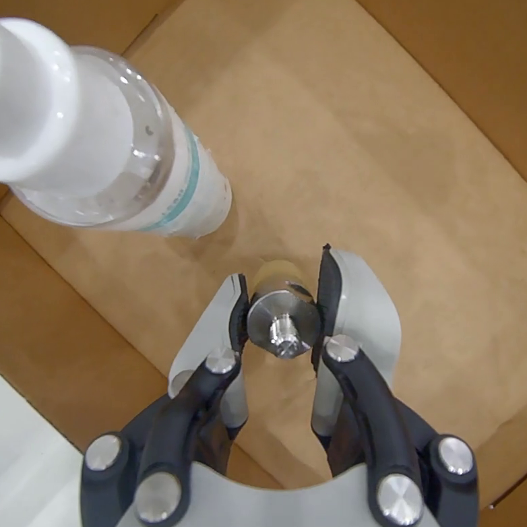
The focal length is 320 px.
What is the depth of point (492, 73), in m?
0.128
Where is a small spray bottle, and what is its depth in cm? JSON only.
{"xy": [72, 127], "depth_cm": 5.1}
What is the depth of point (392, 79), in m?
0.154
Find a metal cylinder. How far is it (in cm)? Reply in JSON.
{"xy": [282, 317], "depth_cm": 10.6}
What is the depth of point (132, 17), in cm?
14.1
